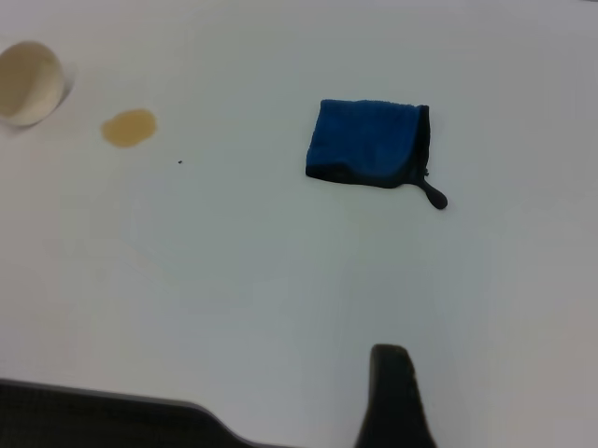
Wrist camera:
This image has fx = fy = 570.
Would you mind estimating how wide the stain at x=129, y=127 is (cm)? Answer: Approximately 5.8 centimetres.
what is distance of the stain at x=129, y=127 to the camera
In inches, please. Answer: Approximately 24.6 inches.
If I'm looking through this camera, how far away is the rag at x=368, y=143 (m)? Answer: Approximately 0.596 metres.
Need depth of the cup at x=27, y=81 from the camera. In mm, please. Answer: Approximately 636 millimetres.
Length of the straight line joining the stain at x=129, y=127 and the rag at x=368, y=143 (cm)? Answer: Approximately 26.0 centimetres.
